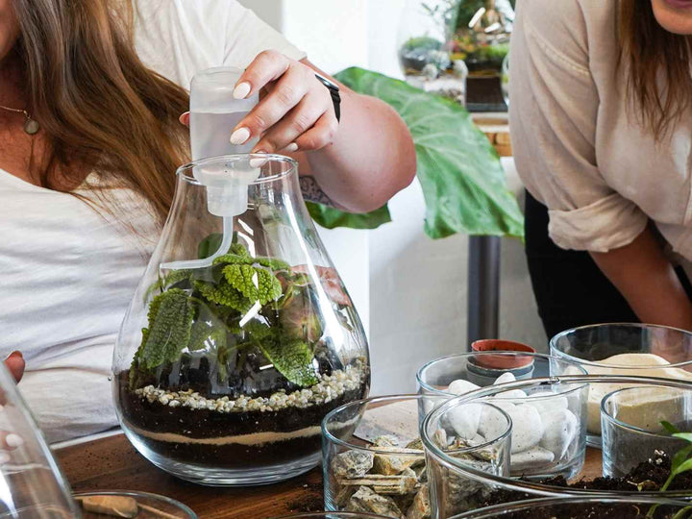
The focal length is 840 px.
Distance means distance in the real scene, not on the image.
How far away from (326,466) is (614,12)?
2.70ft

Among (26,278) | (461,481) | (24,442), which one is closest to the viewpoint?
(24,442)

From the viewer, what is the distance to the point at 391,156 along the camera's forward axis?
106cm

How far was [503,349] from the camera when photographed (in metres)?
0.72

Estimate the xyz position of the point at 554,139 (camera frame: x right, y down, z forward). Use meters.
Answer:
(0.30, -0.17, 1.22)

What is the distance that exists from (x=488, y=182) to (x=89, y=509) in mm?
1590

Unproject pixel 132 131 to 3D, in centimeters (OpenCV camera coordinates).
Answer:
(-23, -14, 91)

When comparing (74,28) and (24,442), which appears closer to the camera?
(24,442)

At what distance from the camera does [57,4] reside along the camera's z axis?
3.12ft

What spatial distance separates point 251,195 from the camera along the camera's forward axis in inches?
21.9

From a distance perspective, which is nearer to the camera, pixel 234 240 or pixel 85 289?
pixel 234 240

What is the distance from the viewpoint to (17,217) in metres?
0.88

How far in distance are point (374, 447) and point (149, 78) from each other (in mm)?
600

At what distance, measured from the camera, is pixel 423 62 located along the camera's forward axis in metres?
2.18

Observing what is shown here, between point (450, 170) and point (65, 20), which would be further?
point (450, 170)

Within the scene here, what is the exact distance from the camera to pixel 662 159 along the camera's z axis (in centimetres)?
113

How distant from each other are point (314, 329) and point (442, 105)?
4.69 feet

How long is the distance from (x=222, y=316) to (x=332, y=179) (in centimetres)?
53

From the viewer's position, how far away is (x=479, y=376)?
1.97 ft

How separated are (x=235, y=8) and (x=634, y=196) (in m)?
0.60

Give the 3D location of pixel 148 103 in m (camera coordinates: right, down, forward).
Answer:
(-0.22, -0.18, 0.96)

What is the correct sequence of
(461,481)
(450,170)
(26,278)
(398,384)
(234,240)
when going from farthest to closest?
(398,384) → (450,170) → (26,278) → (234,240) → (461,481)

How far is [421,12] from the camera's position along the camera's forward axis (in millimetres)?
2188
